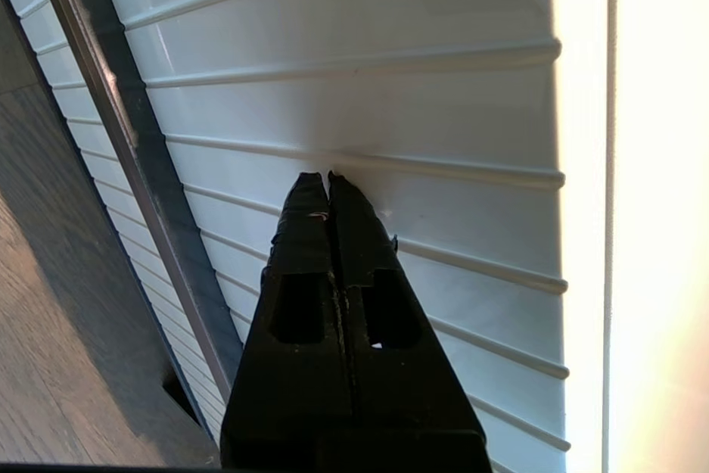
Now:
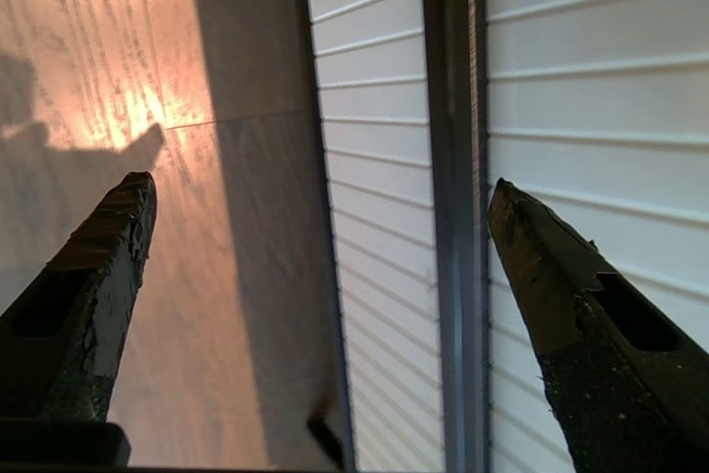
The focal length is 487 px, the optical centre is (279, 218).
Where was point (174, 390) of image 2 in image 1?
[3, 399]
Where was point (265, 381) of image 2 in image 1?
[106, 360]
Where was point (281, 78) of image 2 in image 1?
[22, 44]
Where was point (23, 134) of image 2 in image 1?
out of view
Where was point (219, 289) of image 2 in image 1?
[22, 285]
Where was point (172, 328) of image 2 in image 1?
out of view
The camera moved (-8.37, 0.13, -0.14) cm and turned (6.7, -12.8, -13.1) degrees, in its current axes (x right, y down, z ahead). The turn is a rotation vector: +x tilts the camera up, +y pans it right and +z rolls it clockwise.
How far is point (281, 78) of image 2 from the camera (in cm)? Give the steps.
In image 1: (22, 44)
Lens distortion: small
Without the rotation = (22, 44) rotated by (-6.7, 12.8, 13.1) degrees = (188, 80)
Shift in x = 188 - 281 = -93 px
Pixels from centre = 188 - 279 = -91 px
Depth = (focal length * move right - pixels from centre * move ahead) / shift = (487 * (-8.37) - (-91) * (-0.14)) / (-93) = (-4076.19 - 12.74) / (-93) = -4088.93 / (-93) = 44.0 cm
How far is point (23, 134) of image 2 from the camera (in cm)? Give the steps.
In image 1: out of view, so can't triangulate
Depth by eye ≈ 36.8 cm
